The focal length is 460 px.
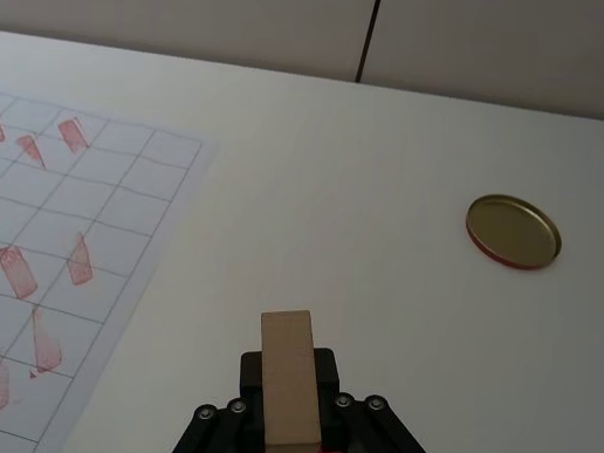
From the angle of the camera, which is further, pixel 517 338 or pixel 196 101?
pixel 196 101

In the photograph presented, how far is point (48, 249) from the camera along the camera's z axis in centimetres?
26.9

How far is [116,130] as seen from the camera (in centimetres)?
34.0

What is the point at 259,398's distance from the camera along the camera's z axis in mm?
151

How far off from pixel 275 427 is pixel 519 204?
27.0 centimetres

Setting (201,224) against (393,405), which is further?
(201,224)

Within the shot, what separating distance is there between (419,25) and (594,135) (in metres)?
0.181

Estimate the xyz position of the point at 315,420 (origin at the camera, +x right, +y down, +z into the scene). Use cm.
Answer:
(0.4, 6.3, 14.6)

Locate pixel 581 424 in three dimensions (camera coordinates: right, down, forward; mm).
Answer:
(149, 106, 250)

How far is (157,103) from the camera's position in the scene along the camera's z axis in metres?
0.366

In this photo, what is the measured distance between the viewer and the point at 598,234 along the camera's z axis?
0.344 metres

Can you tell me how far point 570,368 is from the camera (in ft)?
0.890

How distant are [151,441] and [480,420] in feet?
0.553

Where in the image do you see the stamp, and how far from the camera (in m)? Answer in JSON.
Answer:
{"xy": [288, 379], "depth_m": 0.152}

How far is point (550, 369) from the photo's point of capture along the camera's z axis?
10.58 inches

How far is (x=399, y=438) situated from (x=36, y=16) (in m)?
0.454

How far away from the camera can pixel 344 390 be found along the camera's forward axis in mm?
242

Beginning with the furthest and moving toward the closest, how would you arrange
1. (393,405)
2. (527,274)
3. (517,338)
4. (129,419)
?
(527,274) > (517,338) > (393,405) > (129,419)
